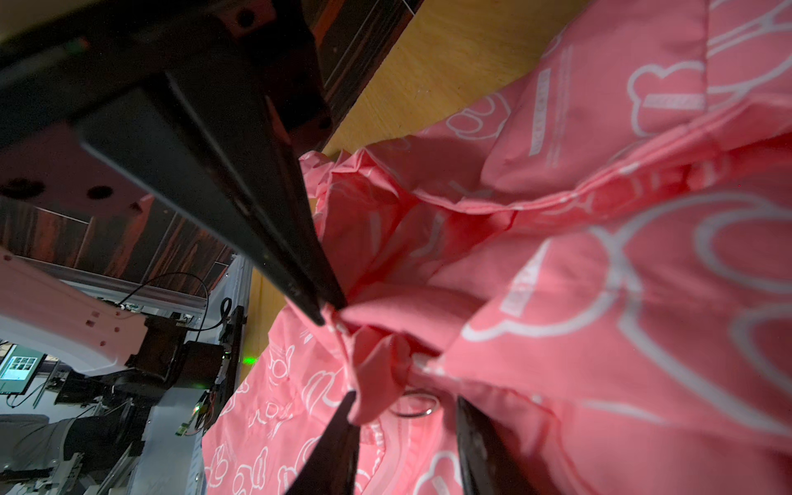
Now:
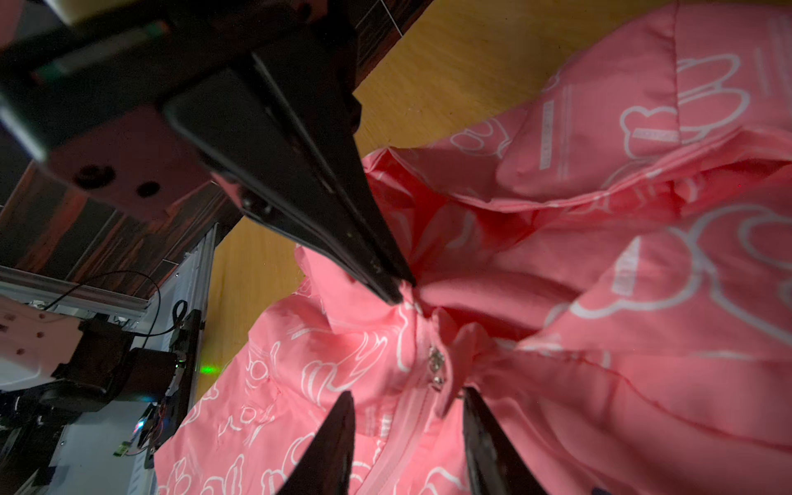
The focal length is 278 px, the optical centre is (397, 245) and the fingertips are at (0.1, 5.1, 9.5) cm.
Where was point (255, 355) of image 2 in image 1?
[276, 354]
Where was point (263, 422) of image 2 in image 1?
[283, 418]
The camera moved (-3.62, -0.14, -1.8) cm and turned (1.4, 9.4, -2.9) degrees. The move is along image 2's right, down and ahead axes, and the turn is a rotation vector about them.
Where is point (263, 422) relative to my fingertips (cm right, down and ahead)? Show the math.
Match in image 1: (283, 418)
Lens distortion: small
Without the rotation = (283, 418) rotated by (-1.4, -9.4, 2.9) degrees = (213, 436)
Disparity in x = 213 - 263 = -50 px
Pixels from centre = 213 - 397 = -184 px
Depth = (focal length * move right - pixels from centre * move ahead) / disparity = (278 * (-3.62) - (-184) * (-1.8)) / (-50) = (-1006.36 - 331.2) / (-50) = -1337.56 / (-50) = 26.8 cm
Right of the camera: about -13.0 cm
Down from the camera: about 16.0 cm
Offset = (right, down, depth) - fingertips = (-13.0, 16.0, 26.8) - (0.1, 5.1, 9.5) = (-13.1, 10.9, 17.3) cm
If I closed now, would that point be between the fingertips? no
